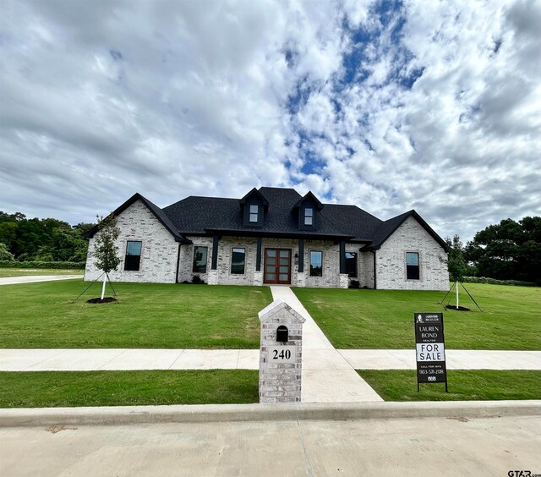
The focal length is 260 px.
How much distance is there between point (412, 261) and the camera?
20234 millimetres

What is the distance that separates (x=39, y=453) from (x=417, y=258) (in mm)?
22338

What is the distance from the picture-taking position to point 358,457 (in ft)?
9.43

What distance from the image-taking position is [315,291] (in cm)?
1673

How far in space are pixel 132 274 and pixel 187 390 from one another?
662 inches

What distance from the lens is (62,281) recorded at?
19.3m

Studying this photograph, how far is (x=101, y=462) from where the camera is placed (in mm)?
2709

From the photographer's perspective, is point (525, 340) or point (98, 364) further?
point (525, 340)

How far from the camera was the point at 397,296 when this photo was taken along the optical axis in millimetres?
15875

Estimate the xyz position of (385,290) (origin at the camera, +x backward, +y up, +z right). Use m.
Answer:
(-19.03, -3.79, 8.36)

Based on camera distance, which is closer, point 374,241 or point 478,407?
point 478,407

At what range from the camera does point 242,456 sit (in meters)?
2.84

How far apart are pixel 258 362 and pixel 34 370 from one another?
4.11m

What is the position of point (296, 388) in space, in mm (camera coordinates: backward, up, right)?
(-3889, -2236, 384)

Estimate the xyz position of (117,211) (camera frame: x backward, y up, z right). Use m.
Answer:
(-17.92, 1.89, -10.48)

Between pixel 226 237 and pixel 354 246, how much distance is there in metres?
10.4

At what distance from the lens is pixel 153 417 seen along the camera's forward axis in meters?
3.44

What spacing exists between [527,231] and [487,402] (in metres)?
61.3

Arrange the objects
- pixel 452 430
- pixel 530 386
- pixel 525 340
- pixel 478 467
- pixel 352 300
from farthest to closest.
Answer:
pixel 352 300, pixel 525 340, pixel 530 386, pixel 452 430, pixel 478 467

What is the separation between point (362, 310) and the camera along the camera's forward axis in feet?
36.6

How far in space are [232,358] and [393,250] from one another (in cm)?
1769

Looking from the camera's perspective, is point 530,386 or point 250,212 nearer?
point 530,386

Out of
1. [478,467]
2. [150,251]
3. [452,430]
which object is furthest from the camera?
[150,251]
